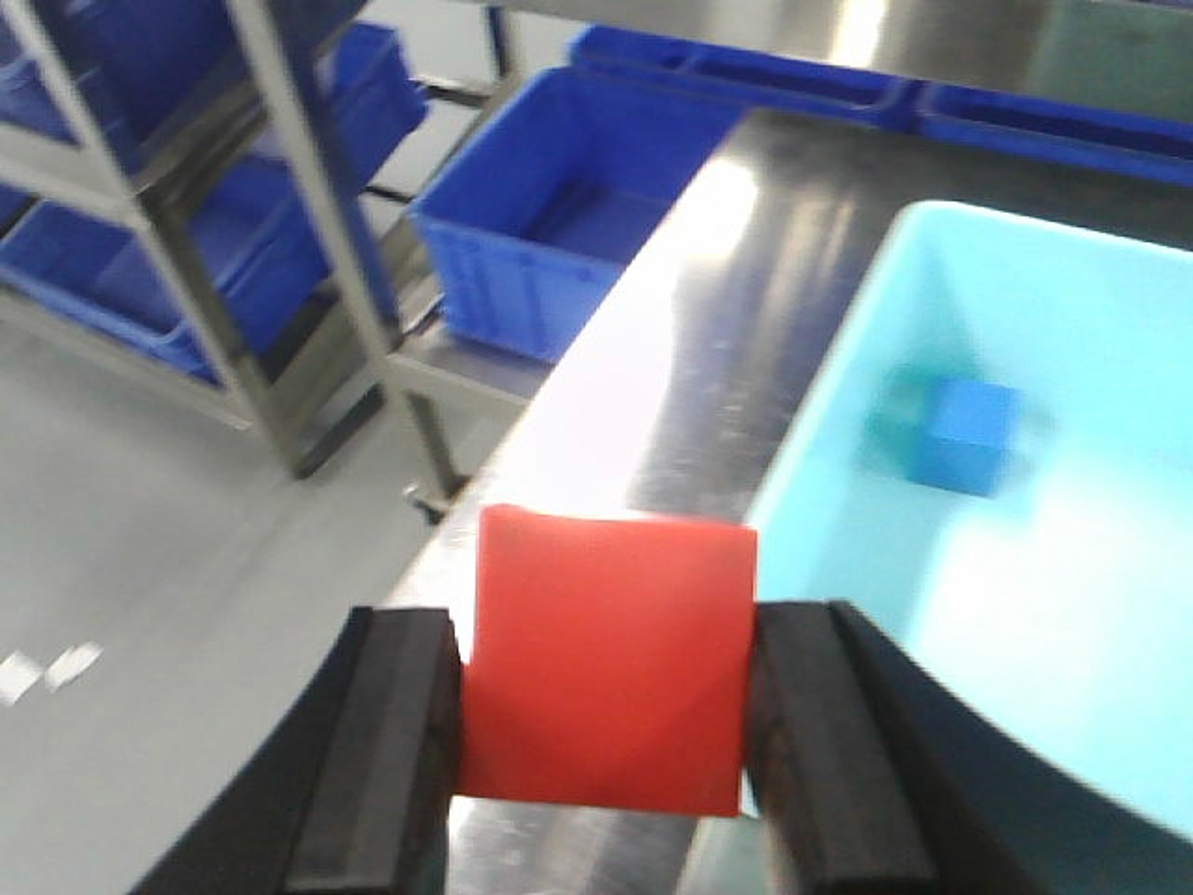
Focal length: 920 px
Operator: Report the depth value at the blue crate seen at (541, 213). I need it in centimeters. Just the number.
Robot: 118.8
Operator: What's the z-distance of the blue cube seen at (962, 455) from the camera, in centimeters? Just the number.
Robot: 39.0
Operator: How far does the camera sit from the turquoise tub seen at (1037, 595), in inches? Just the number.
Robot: 14.7
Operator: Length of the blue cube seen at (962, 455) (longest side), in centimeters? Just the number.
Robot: 4.8
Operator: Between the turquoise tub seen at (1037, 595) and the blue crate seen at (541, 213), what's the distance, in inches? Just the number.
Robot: 36.1
